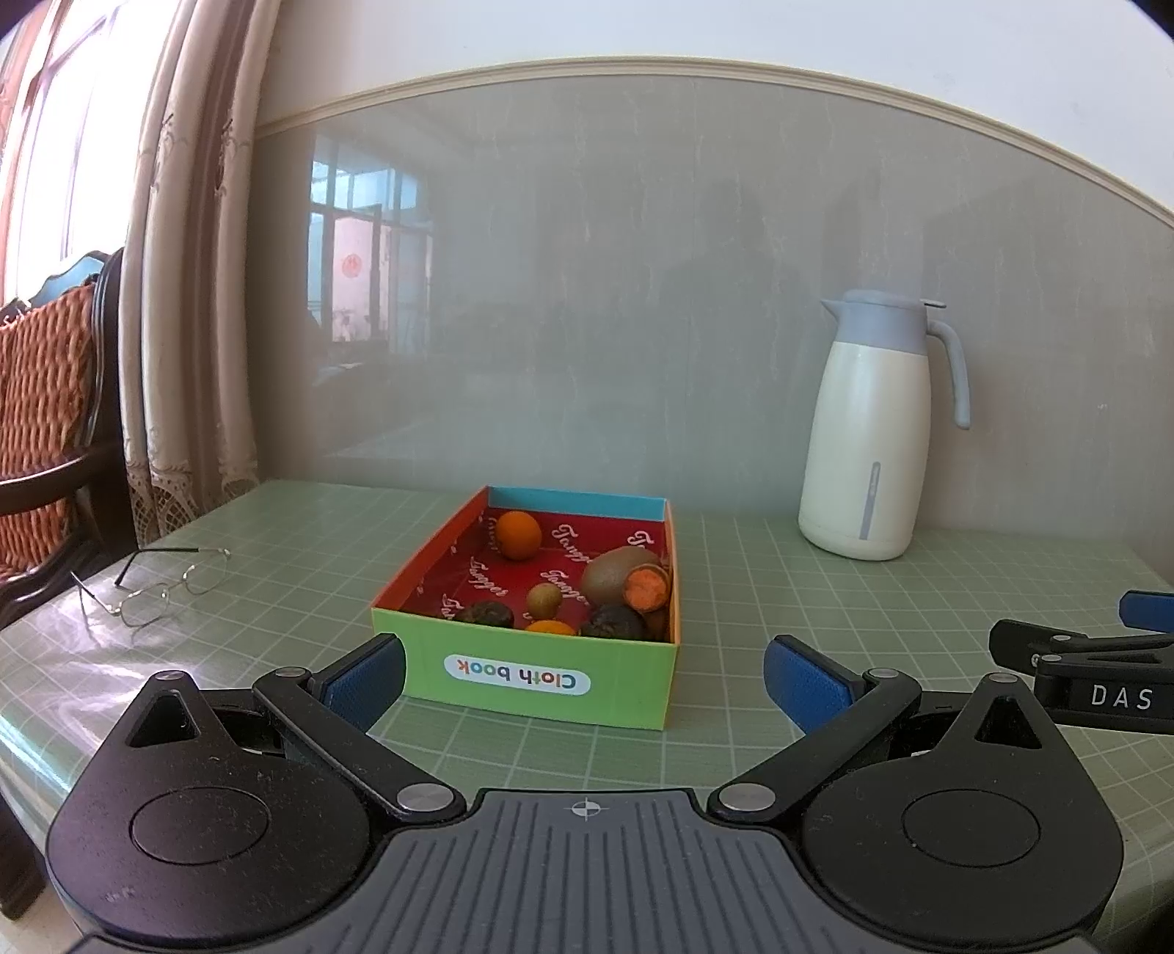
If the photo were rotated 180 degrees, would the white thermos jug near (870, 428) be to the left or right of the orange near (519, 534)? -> Left.
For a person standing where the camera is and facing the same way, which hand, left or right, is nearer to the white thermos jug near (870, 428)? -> Right.
